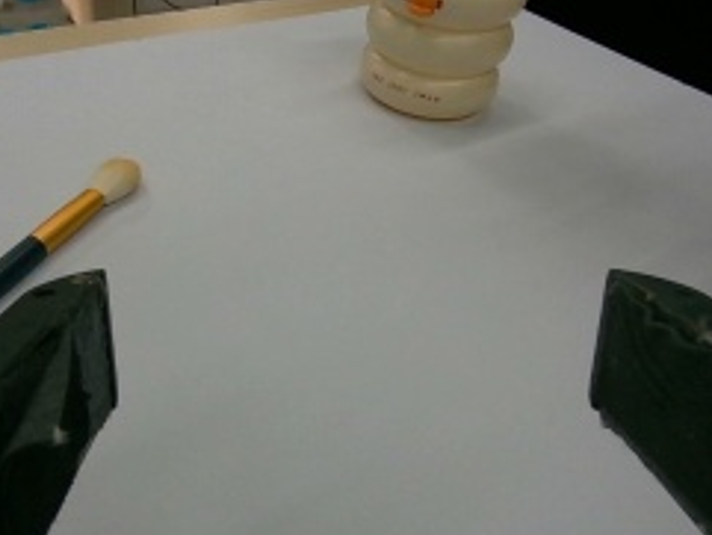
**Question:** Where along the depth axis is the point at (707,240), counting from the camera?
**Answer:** 39.9 cm

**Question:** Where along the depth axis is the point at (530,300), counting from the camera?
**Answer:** 33.1 cm

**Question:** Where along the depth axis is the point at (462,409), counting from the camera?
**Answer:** 27.1 cm

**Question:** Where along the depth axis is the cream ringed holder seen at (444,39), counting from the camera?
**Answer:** 41.9 cm

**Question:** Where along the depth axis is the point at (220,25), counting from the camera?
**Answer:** 58.3 cm

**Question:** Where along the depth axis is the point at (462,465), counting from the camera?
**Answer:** 25.0 cm

